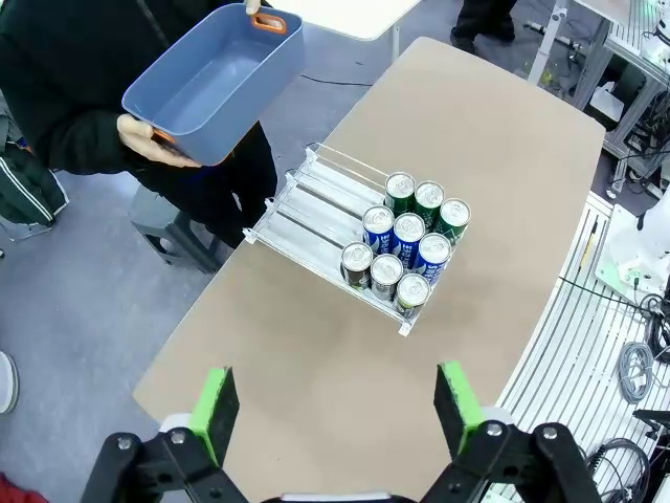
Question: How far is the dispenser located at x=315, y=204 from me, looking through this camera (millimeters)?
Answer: 780 millimeters, roughly.

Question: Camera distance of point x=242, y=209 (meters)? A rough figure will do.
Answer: Estimated at 1.25 meters.

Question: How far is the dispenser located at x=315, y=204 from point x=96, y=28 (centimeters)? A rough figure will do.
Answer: Just about 55 centimeters.

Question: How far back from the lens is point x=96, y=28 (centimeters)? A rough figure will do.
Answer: Point x=96, y=28 sits about 44 centimeters away.

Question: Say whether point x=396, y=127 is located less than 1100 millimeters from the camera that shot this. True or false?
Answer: true

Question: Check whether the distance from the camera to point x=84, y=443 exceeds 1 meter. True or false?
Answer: true

